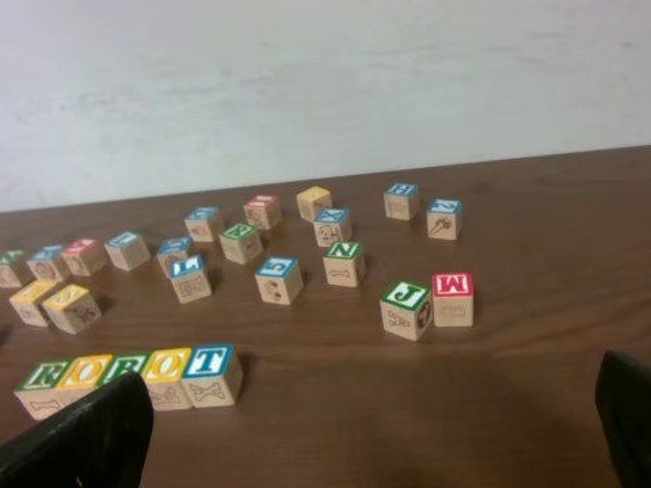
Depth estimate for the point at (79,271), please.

505 mm

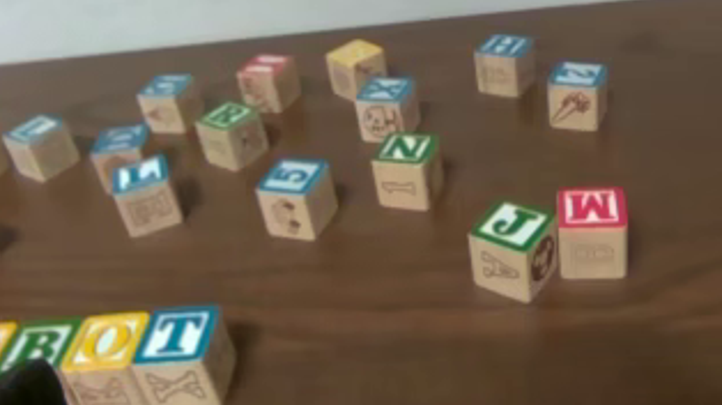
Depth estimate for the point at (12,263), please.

434 mm

